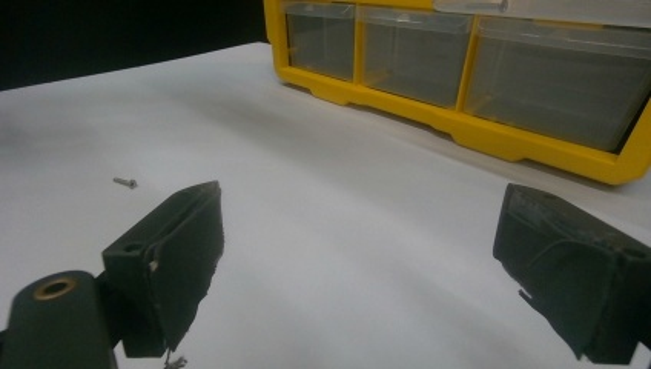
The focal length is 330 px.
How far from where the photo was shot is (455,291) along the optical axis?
6.83 inches

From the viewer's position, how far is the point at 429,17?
28.1 centimetres

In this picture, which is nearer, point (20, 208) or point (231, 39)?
point (20, 208)

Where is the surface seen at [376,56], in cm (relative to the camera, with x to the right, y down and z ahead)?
(5.4, -13.2, 34.5)

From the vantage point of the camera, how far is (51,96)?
1.442ft

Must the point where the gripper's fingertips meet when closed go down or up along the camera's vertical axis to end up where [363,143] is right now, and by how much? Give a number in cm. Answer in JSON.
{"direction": "up", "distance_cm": 4.4}

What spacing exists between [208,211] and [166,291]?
0.02 meters

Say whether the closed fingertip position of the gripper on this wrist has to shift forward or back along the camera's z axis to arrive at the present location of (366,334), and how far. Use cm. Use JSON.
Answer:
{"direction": "forward", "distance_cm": 4.3}

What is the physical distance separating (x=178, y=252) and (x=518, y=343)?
15.2 cm

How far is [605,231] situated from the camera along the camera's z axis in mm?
63

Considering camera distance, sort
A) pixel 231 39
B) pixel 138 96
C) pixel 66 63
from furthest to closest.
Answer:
pixel 231 39 → pixel 66 63 → pixel 138 96

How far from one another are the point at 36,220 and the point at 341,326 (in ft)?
0.73

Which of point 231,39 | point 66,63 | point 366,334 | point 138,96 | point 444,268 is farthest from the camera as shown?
point 231,39

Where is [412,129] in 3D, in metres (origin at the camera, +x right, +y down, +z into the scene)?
(0.088, -0.054, 0.336)

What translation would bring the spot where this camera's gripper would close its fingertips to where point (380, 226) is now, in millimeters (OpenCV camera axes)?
(27, 21, 105)

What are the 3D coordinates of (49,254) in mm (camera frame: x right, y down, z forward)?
(-168, 43, 202)

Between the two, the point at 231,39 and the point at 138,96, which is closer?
the point at 138,96

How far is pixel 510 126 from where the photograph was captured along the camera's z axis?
0.914 feet

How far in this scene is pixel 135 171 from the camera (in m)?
0.28

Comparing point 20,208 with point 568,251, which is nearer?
point 568,251

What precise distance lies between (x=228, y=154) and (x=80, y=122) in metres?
0.20

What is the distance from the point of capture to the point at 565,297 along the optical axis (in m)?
0.07

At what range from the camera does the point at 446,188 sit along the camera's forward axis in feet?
0.82

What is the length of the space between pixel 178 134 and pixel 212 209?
28.5 centimetres

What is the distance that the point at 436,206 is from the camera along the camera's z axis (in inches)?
9.18

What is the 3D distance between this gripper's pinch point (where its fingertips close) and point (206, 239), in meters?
0.05
